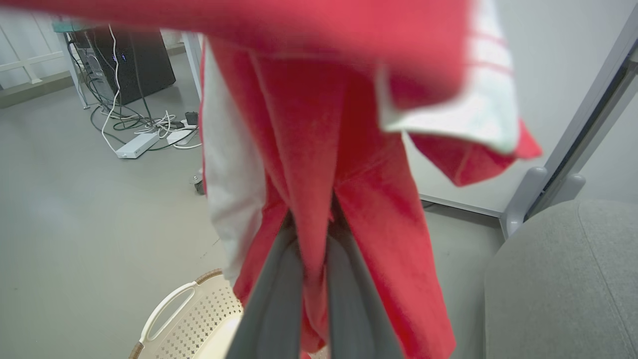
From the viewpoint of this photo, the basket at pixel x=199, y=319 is 45.7 centimeters away.
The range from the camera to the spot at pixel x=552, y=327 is 25.0 centimeters.
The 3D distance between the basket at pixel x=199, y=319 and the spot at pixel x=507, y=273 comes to 55.0 centimeters.
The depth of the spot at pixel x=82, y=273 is 61.8 centimeters.
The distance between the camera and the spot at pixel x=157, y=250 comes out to 67.7 centimeters.
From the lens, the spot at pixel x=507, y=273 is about 38.0 centimeters away.
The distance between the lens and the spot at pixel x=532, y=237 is 35.7 centimeters.
